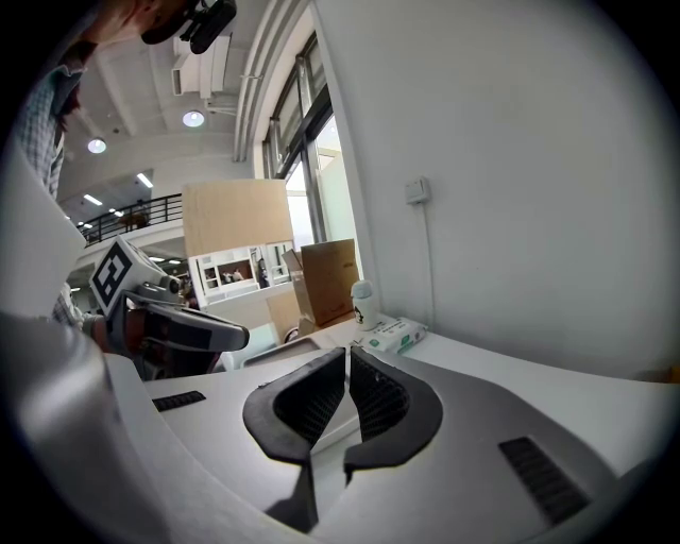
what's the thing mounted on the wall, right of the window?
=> It's a small white wall box, like a socket or switch, with a cable or conduit running down from it.
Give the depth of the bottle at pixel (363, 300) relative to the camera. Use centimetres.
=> 57.2
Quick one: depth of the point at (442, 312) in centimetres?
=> 54.5
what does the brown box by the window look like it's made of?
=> Brown cardboard
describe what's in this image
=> A fisheye view past black gripper fingers shows a white table against a plain wall, with a white bottle, a packet and a brown box near a tall window, plus another gripper with a black-and-white marker on the left.
